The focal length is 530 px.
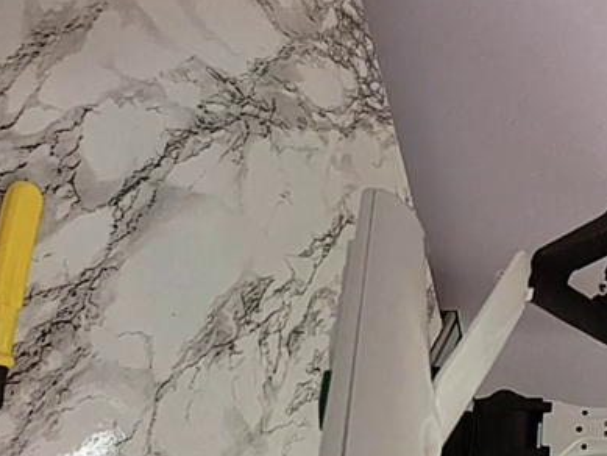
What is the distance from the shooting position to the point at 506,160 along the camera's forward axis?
590 millimetres

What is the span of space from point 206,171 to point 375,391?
0.907ft

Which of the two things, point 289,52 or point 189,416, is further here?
point 289,52

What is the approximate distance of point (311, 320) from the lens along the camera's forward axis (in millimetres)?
419

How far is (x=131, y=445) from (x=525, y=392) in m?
0.636

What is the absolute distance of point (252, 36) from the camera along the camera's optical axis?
1.297ft

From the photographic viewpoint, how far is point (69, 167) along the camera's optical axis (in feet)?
0.830

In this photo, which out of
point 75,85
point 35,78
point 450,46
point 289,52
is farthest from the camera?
point 450,46

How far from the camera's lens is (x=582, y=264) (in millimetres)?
138

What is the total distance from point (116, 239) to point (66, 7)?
130 mm

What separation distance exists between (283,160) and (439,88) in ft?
0.915

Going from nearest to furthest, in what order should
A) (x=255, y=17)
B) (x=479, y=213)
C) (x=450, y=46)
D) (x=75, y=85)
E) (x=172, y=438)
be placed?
1. (x=75, y=85)
2. (x=172, y=438)
3. (x=255, y=17)
4. (x=450, y=46)
5. (x=479, y=213)

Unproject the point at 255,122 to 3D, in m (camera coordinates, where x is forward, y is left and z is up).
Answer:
(0.389, 0.037, 0.078)

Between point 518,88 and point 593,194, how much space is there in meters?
0.154

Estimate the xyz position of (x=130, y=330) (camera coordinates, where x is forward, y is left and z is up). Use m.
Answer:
(0.274, 0.095, -0.055)

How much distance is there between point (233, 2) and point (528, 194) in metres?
0.410

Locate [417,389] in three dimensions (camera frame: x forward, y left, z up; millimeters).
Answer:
(85, -19, -27)

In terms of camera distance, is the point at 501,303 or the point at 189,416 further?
the point at 189,416

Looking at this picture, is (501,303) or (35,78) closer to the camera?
(501,303)

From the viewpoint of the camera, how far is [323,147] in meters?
0.468

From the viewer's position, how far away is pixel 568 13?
1.639 feet

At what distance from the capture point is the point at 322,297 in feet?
1.433

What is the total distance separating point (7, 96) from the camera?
0.735 feet
